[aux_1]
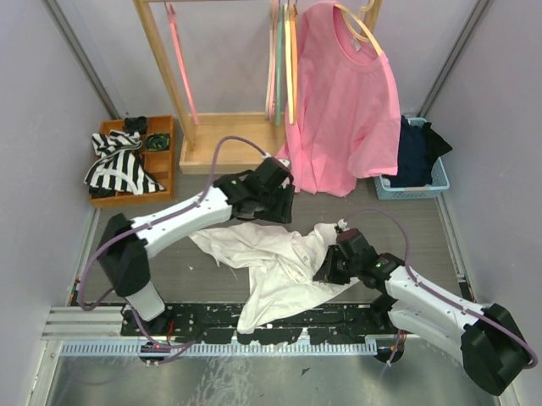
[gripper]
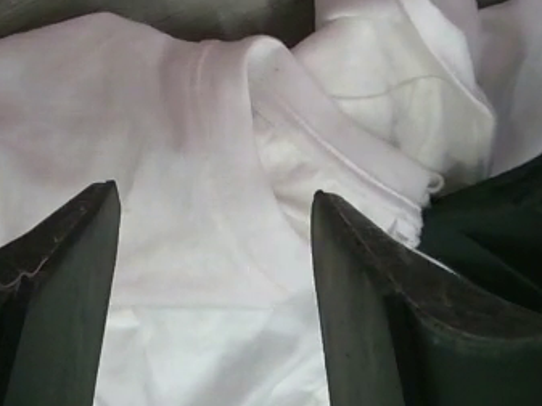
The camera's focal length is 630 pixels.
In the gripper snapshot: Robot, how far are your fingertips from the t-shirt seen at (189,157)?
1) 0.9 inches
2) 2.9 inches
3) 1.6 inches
2
